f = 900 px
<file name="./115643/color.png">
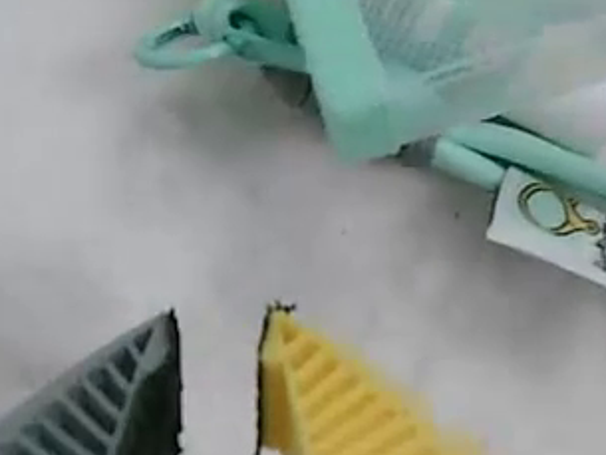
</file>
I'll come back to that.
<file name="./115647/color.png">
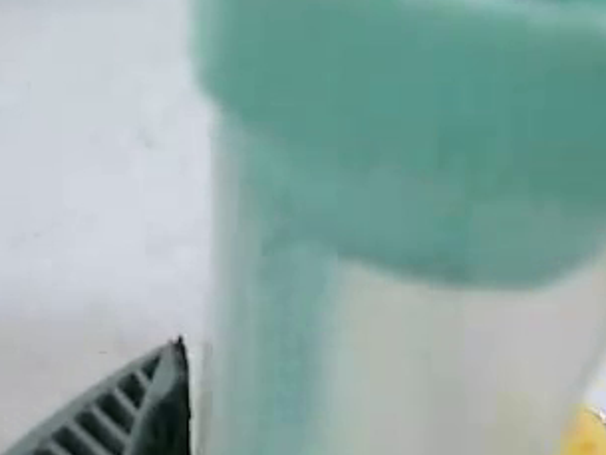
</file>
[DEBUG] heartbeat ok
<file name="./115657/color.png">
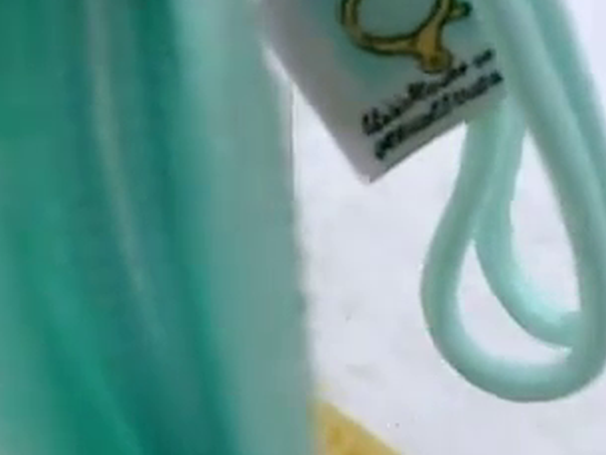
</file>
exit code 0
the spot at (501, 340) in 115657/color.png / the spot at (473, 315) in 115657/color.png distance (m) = 0.014
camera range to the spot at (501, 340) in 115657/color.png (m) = 0.312
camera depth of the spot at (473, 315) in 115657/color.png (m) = 0.320
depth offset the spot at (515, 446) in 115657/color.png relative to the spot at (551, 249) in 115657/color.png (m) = -0.065
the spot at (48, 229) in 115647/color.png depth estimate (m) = 0.320
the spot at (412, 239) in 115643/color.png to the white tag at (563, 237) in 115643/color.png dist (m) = 0.032
